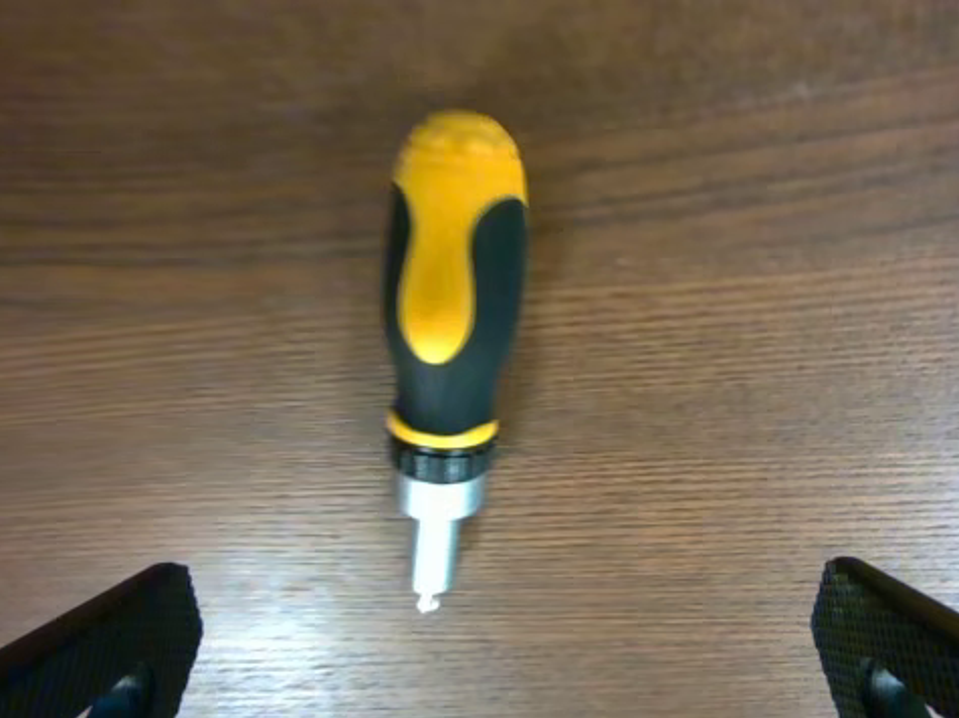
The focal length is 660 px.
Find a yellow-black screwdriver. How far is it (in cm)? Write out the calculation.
Position in the image: (457, 234)
Edge pixels: (391, 356), (502, 367)
Apparent size = sqrt((502 - 391)**2 + (367 - 356)**2) = 112 px
True size ~ 2.2 cm
Distance = focal length * true size / apparent size = 660 * 2.2 / 112 = 13.0 cm
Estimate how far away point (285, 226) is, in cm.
15.8
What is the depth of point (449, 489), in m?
0.145
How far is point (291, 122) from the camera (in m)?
0.152
